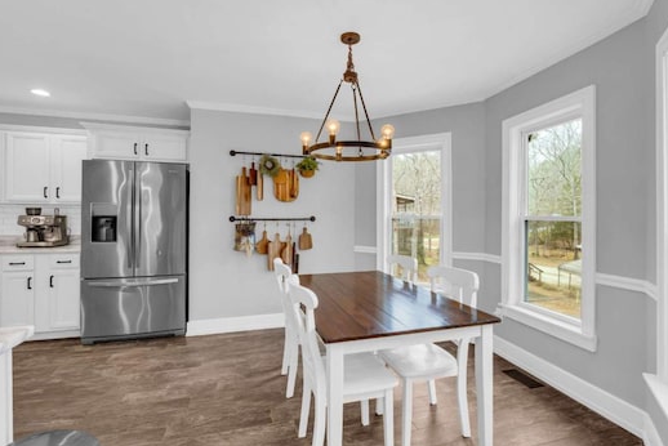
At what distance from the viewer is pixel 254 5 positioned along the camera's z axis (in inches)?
83.4

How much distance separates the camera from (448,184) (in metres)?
3.85

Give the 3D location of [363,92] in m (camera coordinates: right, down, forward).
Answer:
(0.29, -1.28, 3.55)

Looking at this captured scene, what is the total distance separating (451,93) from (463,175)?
827 mm

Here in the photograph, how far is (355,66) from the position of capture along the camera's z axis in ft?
9.71

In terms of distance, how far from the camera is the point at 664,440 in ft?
5.74

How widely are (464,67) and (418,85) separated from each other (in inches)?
19.7

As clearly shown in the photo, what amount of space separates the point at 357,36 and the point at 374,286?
1.72m

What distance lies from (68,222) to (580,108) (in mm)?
5208

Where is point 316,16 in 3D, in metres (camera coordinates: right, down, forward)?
(-0.10, -1.25, 2.20)

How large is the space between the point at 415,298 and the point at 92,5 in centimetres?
259

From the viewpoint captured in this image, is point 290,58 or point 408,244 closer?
point 290,58

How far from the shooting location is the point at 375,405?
2503mm

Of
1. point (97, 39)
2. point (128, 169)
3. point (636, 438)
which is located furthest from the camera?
point (128, 169)

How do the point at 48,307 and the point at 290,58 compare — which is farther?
the point at 48,307

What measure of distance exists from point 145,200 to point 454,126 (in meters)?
3.31

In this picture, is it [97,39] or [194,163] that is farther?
[194,163]

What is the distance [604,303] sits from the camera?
2.37m

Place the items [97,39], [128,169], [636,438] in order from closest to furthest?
[636,438] → [97,39] → [128,169]

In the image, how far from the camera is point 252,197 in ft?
13.5

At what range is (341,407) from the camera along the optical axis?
1.67 metres

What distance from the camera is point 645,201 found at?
207 cm

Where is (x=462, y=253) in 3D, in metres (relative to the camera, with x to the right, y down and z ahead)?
(1.34, 0.31, 3.77)
